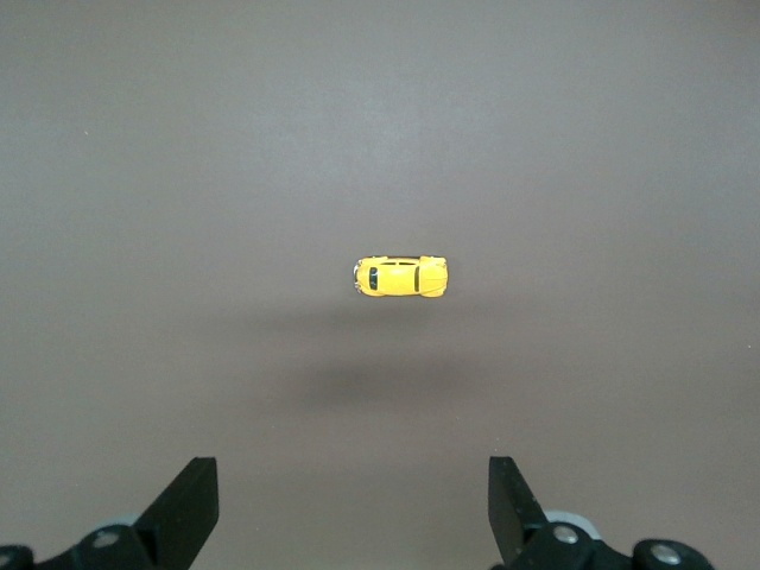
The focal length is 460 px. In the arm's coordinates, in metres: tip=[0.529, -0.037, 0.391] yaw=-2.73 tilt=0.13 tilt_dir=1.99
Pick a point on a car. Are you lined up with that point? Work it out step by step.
Car: at (401, 276)
Going straight down, the gripper lands at: (373, 276)
Gap right in the image ≈ 0.032 m
Gap up in the image ≈ 0.000 m
Image right, in the arm's axes = (cos(yaw), sin(yaw)) = (cos(-2.73), sin(-2.73)) = (-0.916, -0.400)
Image up, in the arm's axes = (-sin(yaw), cos(yaw)) = (0.400, -0.916)
Move = gap right × image right + gap up × image up = 0.032 × (-0.916, -0.400) + 0.000 × (0.400, -0.916) = (-0.029, -0.013) m
Goal = tip + move = (0.529, -0.037) + (-0.029, -0.013) = (0.500, -0.050) m
Length of the move = √((-0.029)² + (-0.013)²) = 0.032 m
Lined up (within 0.02 m)? 0.032 ≥ 0.02, so no
